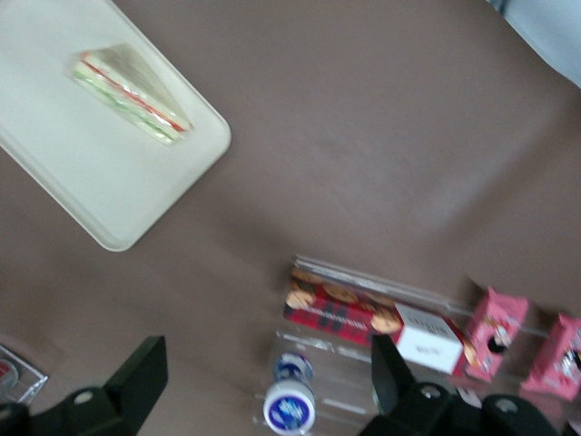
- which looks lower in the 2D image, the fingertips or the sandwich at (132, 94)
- The fingertips
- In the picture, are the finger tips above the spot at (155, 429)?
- Yes
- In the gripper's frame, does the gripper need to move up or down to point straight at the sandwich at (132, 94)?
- Up
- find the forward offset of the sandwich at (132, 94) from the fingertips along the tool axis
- 33.2 centimeters
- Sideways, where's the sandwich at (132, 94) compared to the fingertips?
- Left by 20.8 centimeters
